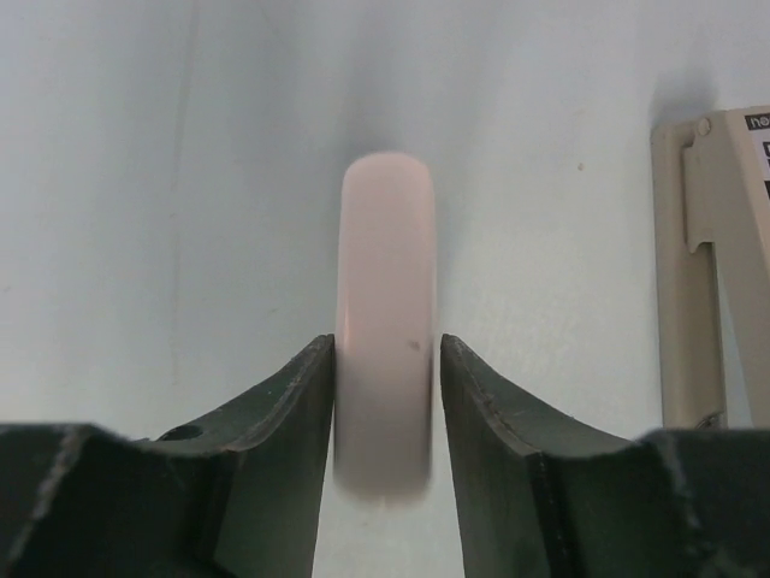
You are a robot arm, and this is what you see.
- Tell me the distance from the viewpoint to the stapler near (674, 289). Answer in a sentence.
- Looking through the camera, the stapler near (674, 289) is about 18.7 cm away.
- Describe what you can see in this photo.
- Two dark gripper fingers reach in from the bottom, with a long, pale pinkish object with rounded ends between them. Behind it is a plain, pale grey-white surface with a few faint marks. At the right edge, partly cut off, is a beige item that looks like a stapler.
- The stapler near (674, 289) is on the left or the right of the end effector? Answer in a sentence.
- To grasp the stapler near (674, 289), the jaws have to slide right.
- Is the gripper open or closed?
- It is partly open, with a gap between its two fingertips.
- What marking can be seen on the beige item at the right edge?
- Dark printed lettering, partly cut off, beginning with "no"
